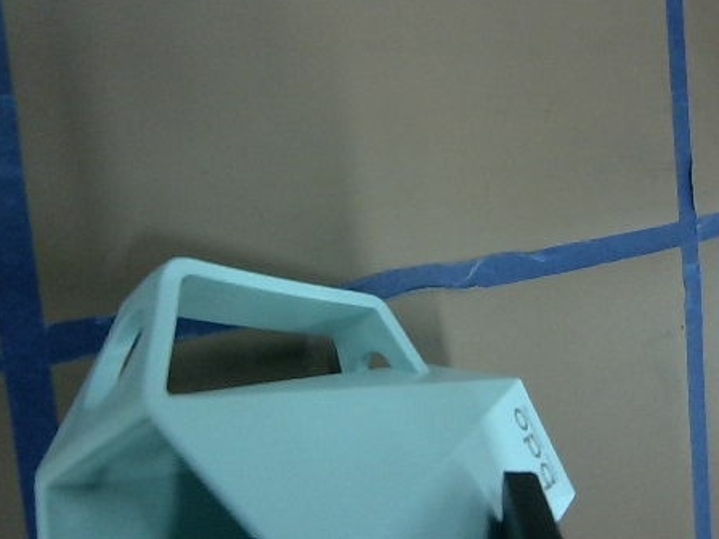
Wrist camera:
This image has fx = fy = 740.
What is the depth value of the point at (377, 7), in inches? 8.6 inches
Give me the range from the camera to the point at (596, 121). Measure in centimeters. 26.3 centimeters
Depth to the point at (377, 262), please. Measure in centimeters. 22.5 centimeters
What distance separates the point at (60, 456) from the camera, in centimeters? 15.4 centimeters
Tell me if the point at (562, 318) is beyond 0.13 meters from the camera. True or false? true
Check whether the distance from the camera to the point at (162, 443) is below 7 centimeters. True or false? false
